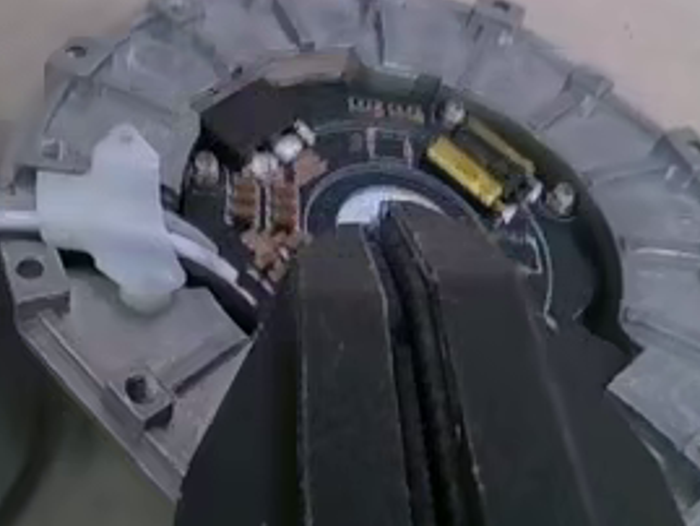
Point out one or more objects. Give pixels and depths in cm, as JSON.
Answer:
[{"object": "white connector", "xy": [94, 209], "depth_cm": 11.7}]

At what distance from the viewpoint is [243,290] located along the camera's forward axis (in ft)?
0.395

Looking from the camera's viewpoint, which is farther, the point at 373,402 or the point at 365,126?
the point at 365,126

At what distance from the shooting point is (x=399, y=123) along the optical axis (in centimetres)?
14.4

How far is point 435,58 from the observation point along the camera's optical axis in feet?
0.481

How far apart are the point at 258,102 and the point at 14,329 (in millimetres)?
46

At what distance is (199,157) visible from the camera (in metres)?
0.134

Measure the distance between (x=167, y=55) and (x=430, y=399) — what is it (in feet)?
0.280

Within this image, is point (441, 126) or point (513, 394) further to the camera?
point (441, 126)

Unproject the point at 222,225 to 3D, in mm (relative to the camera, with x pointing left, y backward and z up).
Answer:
(16, -128, 5)

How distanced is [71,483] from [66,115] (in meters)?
0.045

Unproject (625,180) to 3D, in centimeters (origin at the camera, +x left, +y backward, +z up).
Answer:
(-3.6, -13.8, 1.1)

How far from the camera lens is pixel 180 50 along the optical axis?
139mm

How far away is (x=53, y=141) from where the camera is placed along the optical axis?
0.410 feet

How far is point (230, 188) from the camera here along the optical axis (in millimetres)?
132

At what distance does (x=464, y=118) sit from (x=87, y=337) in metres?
0.062

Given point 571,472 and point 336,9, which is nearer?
point 571,472

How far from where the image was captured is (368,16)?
0.149m
